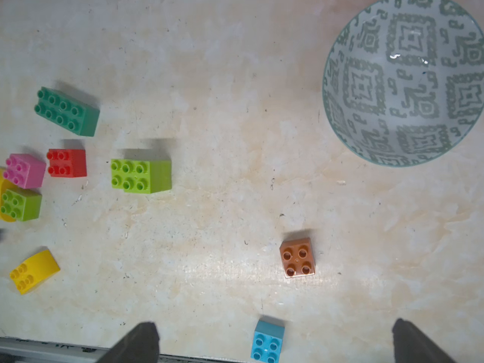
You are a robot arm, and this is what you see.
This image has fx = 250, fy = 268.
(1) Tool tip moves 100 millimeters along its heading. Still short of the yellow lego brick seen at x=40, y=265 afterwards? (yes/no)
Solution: Yes.
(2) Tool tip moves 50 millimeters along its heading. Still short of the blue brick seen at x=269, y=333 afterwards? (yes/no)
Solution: Yes.
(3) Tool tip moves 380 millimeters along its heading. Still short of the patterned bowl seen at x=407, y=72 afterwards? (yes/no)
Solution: No.
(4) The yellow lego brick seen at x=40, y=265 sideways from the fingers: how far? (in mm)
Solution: 311 millimeters left.
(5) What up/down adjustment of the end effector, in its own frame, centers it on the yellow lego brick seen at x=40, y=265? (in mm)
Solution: 151 millimeters down.
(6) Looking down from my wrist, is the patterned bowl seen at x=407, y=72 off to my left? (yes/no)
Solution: No.
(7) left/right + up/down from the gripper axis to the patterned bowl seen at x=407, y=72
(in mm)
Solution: 111 millimeters right, 70 millimeters up.
